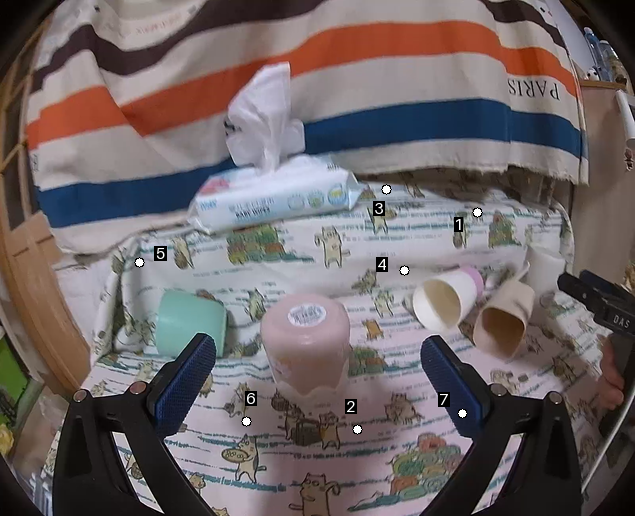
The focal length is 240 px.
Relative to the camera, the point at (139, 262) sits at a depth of 28.2 centimeters.
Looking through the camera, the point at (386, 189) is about 38.8 centimeters away.
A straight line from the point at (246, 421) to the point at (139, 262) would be 25.6 centimeters long.
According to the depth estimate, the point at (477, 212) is 31.6 centimeters from the camera.
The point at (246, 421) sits 20.0 centimeters from the camera.
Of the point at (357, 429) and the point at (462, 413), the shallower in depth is the point at (462, 413).
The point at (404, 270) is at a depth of 33.4 centimeters.
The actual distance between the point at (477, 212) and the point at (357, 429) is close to 34.3 centimeters.
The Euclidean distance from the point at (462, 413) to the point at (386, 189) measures 37.8 centimeters.
